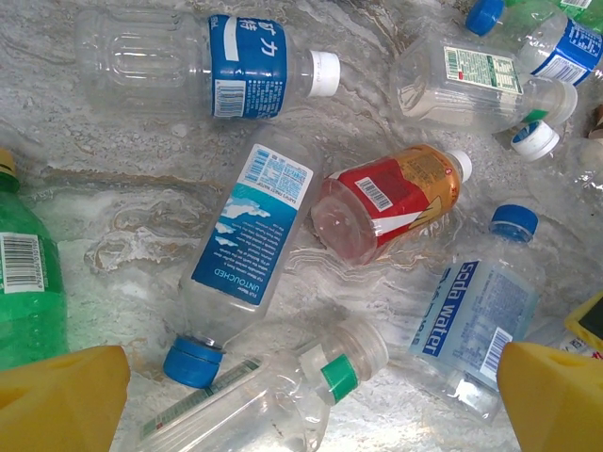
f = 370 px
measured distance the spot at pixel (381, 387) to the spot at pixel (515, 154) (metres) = 0.249
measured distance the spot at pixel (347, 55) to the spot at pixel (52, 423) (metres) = 0.318
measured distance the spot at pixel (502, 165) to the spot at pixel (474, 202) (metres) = 0.053
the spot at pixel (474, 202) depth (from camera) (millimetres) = 327
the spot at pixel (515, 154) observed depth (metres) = 0.350
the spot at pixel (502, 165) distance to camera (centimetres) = 34.3
